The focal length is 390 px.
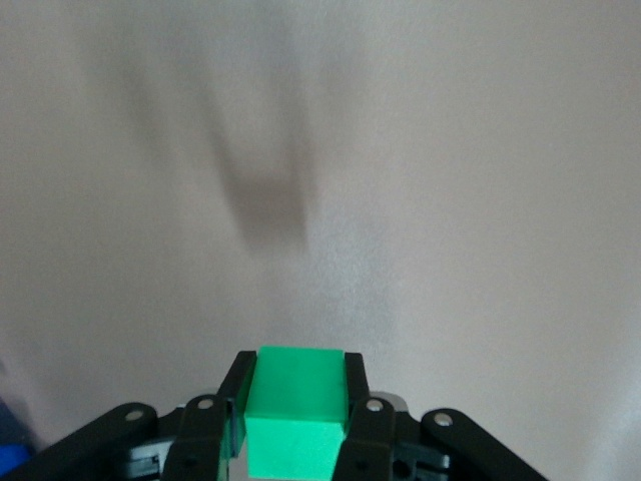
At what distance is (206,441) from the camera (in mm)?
92

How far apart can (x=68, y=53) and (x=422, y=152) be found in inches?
7.24

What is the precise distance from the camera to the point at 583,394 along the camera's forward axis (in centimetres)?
27.3

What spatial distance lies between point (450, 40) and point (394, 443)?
180 millimetres

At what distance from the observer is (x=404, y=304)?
24.1cm

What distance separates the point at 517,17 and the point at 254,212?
0.536ft

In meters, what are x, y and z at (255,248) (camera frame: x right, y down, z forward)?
(-0.039, 0.002, 0.224)

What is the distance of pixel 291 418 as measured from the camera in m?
0.124

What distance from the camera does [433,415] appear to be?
0.111 m

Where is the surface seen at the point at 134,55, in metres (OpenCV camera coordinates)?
(-0.093, -0.093, 0.190)

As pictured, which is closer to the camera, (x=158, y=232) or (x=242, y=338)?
(x=158, y=232)

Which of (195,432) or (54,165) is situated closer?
(195,432)

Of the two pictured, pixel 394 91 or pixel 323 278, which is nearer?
pixel 394 91

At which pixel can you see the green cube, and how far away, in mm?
[296, 402], 130 mm

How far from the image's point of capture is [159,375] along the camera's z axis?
0.250 metres

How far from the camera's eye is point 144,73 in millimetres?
191

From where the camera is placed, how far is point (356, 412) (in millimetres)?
114
